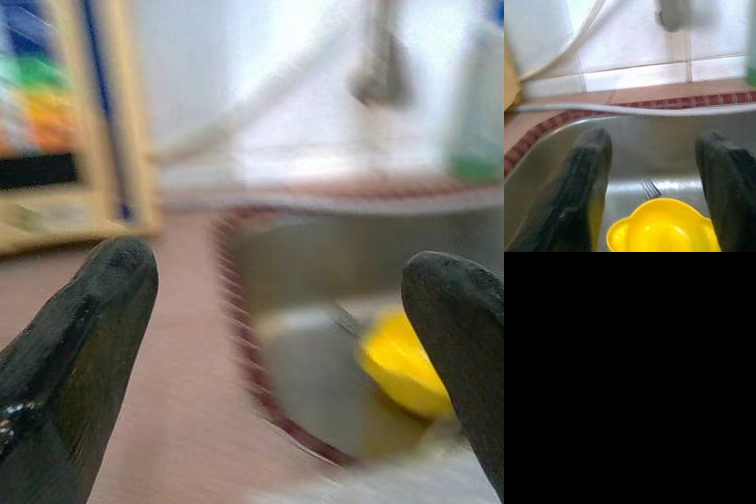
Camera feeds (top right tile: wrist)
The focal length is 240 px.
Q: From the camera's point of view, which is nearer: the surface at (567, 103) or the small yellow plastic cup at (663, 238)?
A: small yellow plastic cup at (663, 238)
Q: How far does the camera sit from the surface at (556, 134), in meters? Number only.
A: 0.354
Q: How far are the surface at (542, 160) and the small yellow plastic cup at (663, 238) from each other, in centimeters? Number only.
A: 18.8
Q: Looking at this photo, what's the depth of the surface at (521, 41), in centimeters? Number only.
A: 40.7
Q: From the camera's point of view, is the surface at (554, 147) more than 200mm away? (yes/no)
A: Yes.
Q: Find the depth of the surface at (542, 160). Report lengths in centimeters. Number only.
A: 33.3
